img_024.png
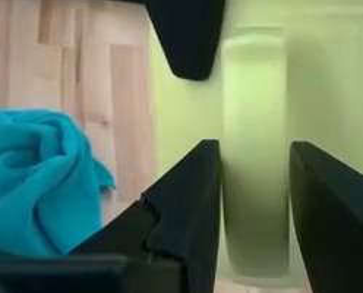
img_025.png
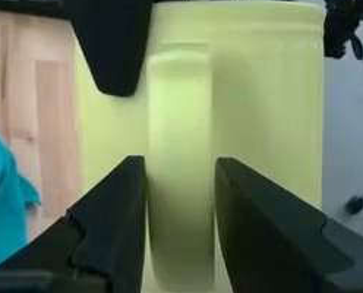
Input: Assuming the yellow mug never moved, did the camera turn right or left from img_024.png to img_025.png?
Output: right
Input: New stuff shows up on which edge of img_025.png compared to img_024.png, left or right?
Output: right
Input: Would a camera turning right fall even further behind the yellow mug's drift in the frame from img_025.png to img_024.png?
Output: no
